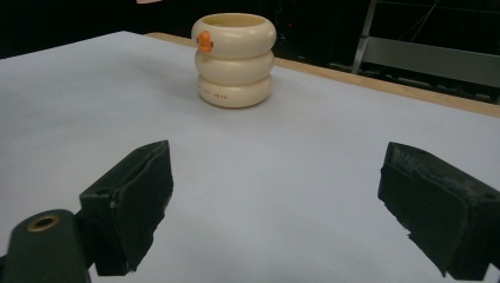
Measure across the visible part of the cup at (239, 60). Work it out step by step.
Actual span: about 9.8 cm
Edges: (195, 60), (274, 60)
Span in the image = 274 - 195 = 79 px
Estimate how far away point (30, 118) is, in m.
0.31
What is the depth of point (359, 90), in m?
0.39
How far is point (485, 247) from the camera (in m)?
0.06
